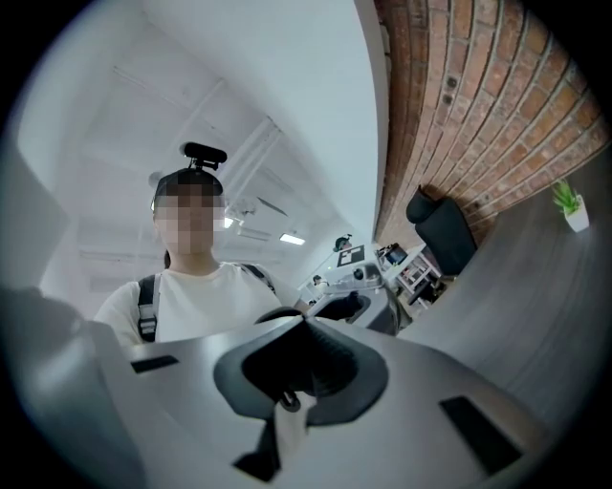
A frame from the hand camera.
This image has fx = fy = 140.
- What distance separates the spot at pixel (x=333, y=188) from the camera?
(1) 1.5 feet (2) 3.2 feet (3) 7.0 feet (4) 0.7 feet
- 3
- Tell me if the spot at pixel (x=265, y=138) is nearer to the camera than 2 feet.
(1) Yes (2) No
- 2
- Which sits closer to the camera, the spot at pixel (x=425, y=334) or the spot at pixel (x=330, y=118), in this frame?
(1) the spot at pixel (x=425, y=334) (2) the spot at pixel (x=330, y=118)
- 1
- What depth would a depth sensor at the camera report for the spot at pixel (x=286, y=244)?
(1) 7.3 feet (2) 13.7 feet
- 2
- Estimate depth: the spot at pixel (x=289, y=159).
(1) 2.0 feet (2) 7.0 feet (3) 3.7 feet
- 2
